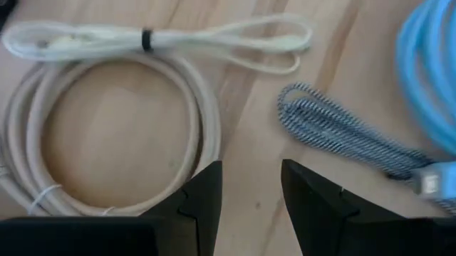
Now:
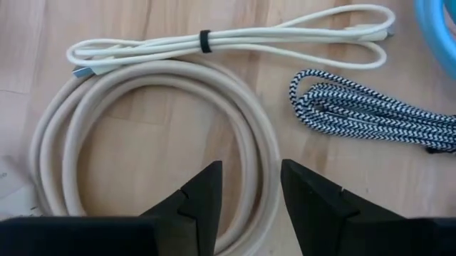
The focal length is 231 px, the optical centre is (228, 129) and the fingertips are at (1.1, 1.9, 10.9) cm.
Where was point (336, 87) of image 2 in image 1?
[316, 102]
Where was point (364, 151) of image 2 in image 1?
[332, 165]
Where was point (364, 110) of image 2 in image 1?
[336, 127]
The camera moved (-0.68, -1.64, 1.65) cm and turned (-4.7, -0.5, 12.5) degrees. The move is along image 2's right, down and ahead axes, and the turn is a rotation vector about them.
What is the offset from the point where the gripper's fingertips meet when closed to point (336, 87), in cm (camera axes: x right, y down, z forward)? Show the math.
Same point in image 1: (316, 102)
Lens distortion: small
Corrected for the turn = (316, 102) rotated by (4.7, 0.5, -12.5) degrees = (310, 63)
Disparity in x = 310 - 336 = -26 px
Pixels from centre = 310 - 228 = 82 px
Depth = (focal length * move right - pixels from centre * move ahead) / disparity = (231 * (-0.68) - 82 * 1.65) / (-26) = (-157.08 - 135.3) / (-26) = -292.38 / (-26) = 11.2 cm
Right of the camera = (x - centre x) * depth / focal length = (336 - 228) * 11.2 / 231 = 5.2 cm
Down from the camera = (y - centre y) * depth / focal length = (87 - 129) * 11.2 / 231 = -2.0 cm
From the fingertips = (right, down, depth) - fingertips = (5.2, -2.0, 11.2) - (1.1, 1.9, 10.9) = (4.1, -3.9, 0.3) cm
Would the fingertips close on that exact spot? no
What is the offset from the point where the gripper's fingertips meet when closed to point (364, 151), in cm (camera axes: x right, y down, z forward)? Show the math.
Same point in image 1: (332, 165)
Lens distortion: small
Corrected for the turn = (332, 165) rotated by (4.7, 0.5, -12.5) degrees = (337, 123)
Disparity in y = 123 - 151 = -28 px
Pixels from centre = 123 - 129 = -6 px
Depth = (focal length * move down - pixels from centre * move ahead) / disparity = (231 * (-1.64) - (-6) * 1.65) / (-28) = (-378.84 - (-9.9)) / (-28) = -368.94 / (-28) = 13.2 cm
Right of the camera = (x - centre x) * depth / focal length = (364 - 228) * 13.2 / 231 = 7.8 cm
Down from the camera = (y - centre y) * depth / focal length = (151 - 129) * 13.2 / 231 = 1.3 cm
From the fingertips = (right, down, depth) - fingertips = (7.8, 1.3, 13.2) - (1.1, 1.9, 10.9) = (6.7, -0.6, 2.3) cm
Would the fingertips close on that exact spot? no
